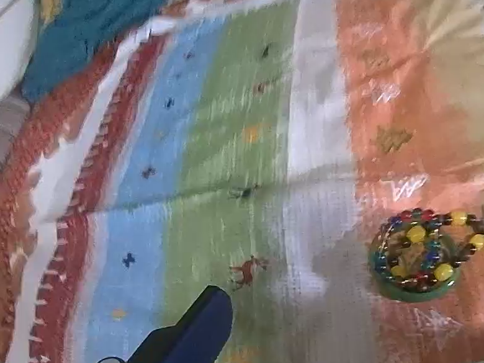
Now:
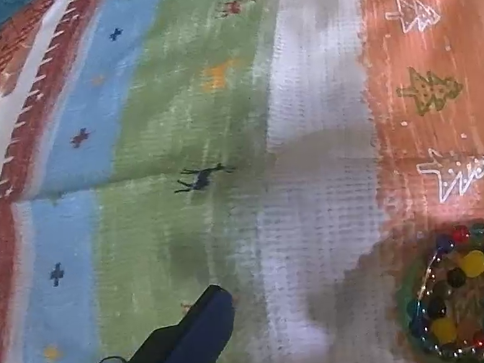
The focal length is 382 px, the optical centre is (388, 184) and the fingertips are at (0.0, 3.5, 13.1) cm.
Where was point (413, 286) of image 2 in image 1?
[377, 247]
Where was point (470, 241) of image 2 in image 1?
[411, 218]
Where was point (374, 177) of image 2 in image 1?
[353, 186]
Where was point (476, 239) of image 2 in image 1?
[415, 217]
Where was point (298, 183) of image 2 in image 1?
[307, 191]
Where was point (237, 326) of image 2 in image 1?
[267, 277]
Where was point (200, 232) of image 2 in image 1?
[246, 222]
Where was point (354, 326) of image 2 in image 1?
[341, 274]
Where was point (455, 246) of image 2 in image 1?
[402, 222]
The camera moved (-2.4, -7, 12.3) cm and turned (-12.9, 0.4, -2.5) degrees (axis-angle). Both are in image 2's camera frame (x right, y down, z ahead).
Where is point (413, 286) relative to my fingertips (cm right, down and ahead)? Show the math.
Same point in image 1: (377, 247)
Lens distortion: small
Corrected for the turn = (377, 247) rotated by (12.9, -0.4, 2.5) degrees = (374, 160)
Disparity in y = 160 - 286 = -126 px
Pixels from centre = 160 - 184 = -24 px
Depth = (focal length × move down - pixels from centre × move ahead) / disparity = (382 × (-7) - (-24) × 12.3) / (-126) = (-2674 - (-295.2)) / (-126) = -2378.8 / (-126) = 18.9 cm
Right of the camera ≈ 1.3 cm
Down from the camera ≈ 5.2 cm
From the fingertips = (right, down, depth) - fingertips = (1.3, 5.2, 18.9) - (0.0, 3.5, 13.1) = (1.3, 1.7, 5.8) cm
Between the fingers? no
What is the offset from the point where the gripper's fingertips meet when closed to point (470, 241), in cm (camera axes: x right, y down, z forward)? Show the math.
Same point in image 1: (411, 218)
Lens distortion: small
Corrected for the turn = (411, 218) rotated by (12.9, -0.4, 2.5) degrees = (409, 133)
Disparity in y = 133 - 241 = -108 px
Pixels from centre = 133 - 184 = -51 px
Depth = (focal length × move down - pixels from centre × move ahead) / disparity = (382 × (-7) - (-51) × 12.3) / (-108) = (-2674 - (-627.3)) / (-108) = -2046.7 / (-108) = 19.0 cm
Right of the camera ≈ 4.2 cm
Down from the camera ≈ 2.9 cm
From the fingertips = (right, down, depth) - fingertips = (4.2, 2.9, 19.0) - (0.0, 3.5, 13.1) = (4.2, -0.6, 5.9) cm
Between the fingers? no
